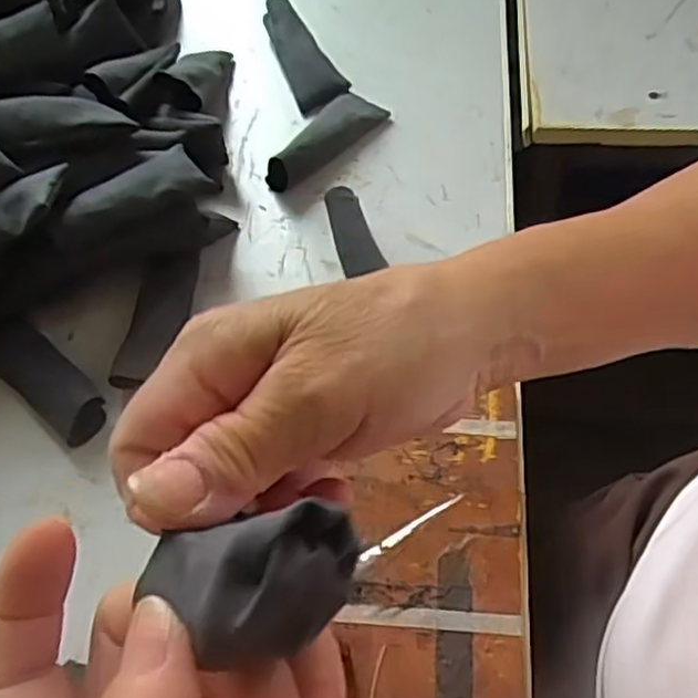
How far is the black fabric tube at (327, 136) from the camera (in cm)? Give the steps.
Opposite edges: (266, 184), (380, 106)
True size ≈ 10.1 cm
Apparent size = √((380 - 266)² + (184 - 106)²) = 138 px
Focal length ≈ 730 px
Distance from the camera = focal length · true size / apparent size = 730 · 10.1 / 138 = 53.4 cm
